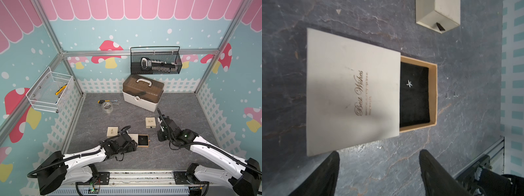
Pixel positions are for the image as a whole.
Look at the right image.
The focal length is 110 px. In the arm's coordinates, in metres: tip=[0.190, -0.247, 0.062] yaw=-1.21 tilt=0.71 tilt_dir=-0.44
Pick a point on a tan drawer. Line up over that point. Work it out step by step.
Tan drawer: pixel (434, 95)
Going straight down, the gripper lands at: (357, 137)
Gap right in the picture ≈ 0.134 m
Gap up in the picture ≈ 0.051 m
Picture right, in the arm's axes = (cos(yaw), sin(yaw)) = (cos(-1.21), sin(-1.21)) = (0.353, -0.936)
Picture up, in the arm's axes = (-sin(yaw), cos(yaw)) = (0.936, 0.353)
Move = gap right * picture right + gap up * picture up = 0.134 * (0.353, -0.936) + 0.051 * (0.936, 0.353) = (0.095, -0.107) m
Goal = tip + move = (0.190, -0.247) + (0.095, -0.107) = (0.285, -0.354) m
Length of the move = sqrt(0.095^2 + (-0.107)^2) = 0.143 m
Lined up to begin with (within 0.02 m)? 0.143 >= 0.02, so no
